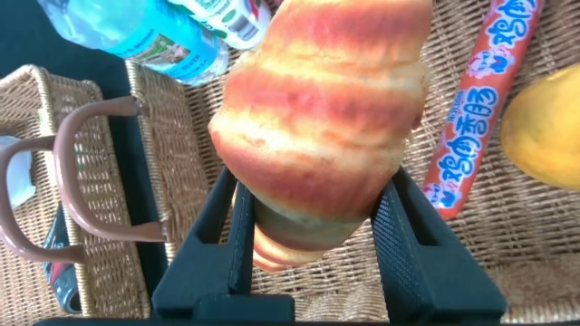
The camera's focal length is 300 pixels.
The distance from the camera to the point at column 37, row 215 is 39.3 cm.
The point at column 539, row 141 is at a depth of 16.0 cm.
Between the point at column 445, row 43 and the point at column 561, row 166, the nearer to the camera turns out to be the point at column 561, row 166.
Of the point at column 28, row 31 and the point at column 329, row 51, the one sitting further away is the point at column 28, row 31.
The segment joining the point at column 28, row 31 and the point at column 539, row 141 has a length of 55.4 cm.
Measured from the camera, the point at column 147, row 104 is 24.3 cm away.
The vector from the point at column 147, row 104 to the point at column 561, row 166 has a length of 28.1 cm.
